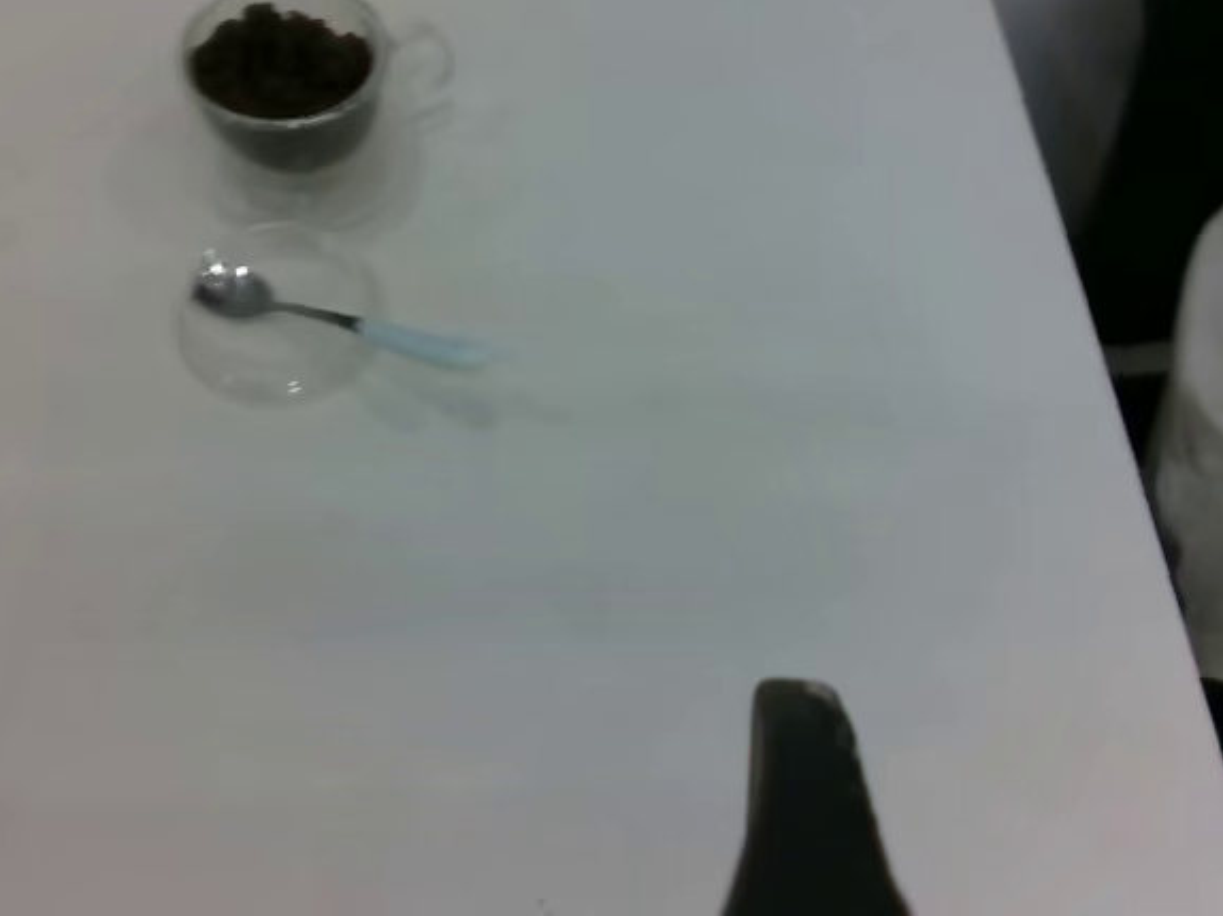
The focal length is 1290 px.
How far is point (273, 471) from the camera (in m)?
0.51
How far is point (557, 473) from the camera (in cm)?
51.9
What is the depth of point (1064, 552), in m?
0.51
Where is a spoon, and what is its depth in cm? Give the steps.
Pixel: (229, 288)
Edge pixels: (194, 276), (468, 370)
Apparent size = √((468 − 194)² + (370 − 276)²) = 290 px
Actual size ≈ 12.6 cm
Depth = focal length × actual size / apparent size = 1290 × 12.6 / 290 = 56.0 cm
